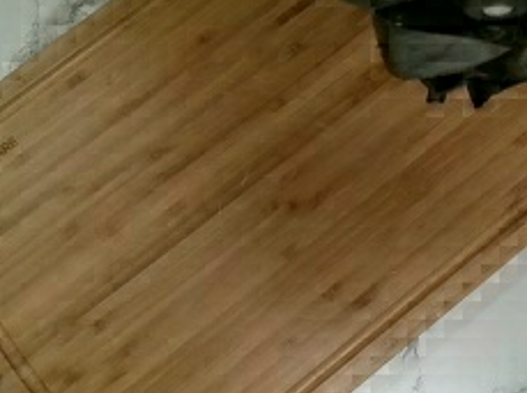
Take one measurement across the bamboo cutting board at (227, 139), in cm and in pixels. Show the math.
Physical size ≈ 29.3 cm
Edge pixels: (111, 2), (401, 346)
Apparent size = √((401 - 111)² + (346 - 2)²) = 450 px
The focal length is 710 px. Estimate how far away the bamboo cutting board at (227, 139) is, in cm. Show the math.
Distance from the camera = focal length × physical size / apparent size = 710 × 29.3 / 450 = 46.2 cm
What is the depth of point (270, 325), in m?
0.425
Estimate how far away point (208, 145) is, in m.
0.448
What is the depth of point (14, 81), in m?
0.466
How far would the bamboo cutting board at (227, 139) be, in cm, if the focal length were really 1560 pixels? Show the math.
Distance from the camera = focal length × physical size / apparent size = 1560 × 29.3 / 450 = 101.6 cm
